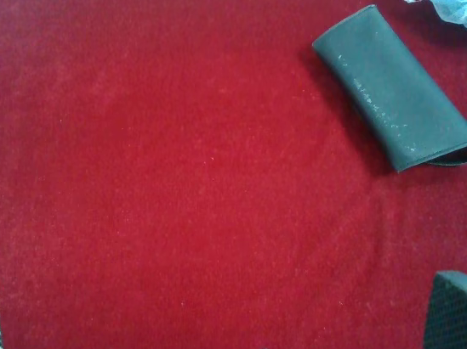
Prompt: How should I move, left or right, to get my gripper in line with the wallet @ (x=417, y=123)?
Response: right

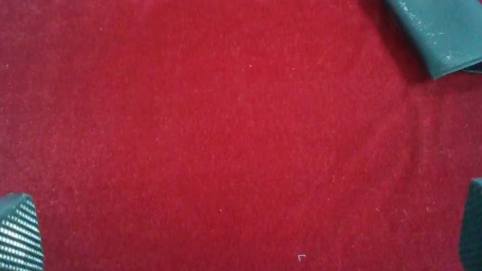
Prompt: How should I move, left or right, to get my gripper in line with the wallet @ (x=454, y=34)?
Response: right

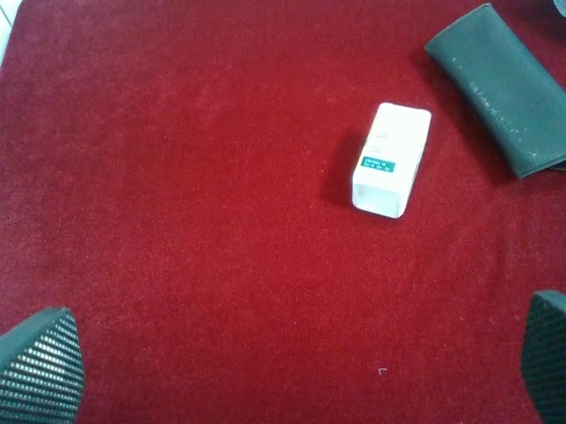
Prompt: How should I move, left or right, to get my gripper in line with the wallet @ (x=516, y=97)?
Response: right

